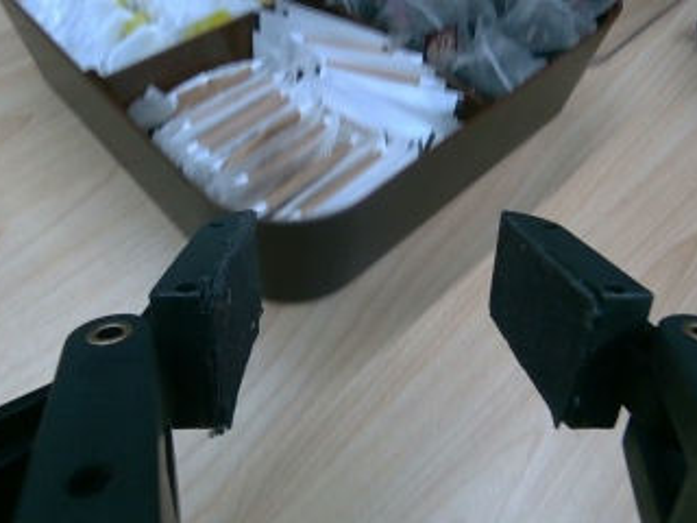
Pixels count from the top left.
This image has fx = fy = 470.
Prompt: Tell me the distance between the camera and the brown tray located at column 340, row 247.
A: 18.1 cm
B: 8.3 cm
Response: A

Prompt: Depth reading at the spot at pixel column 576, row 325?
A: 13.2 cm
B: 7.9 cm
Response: B

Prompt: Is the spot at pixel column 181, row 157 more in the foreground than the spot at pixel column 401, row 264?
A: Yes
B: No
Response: A

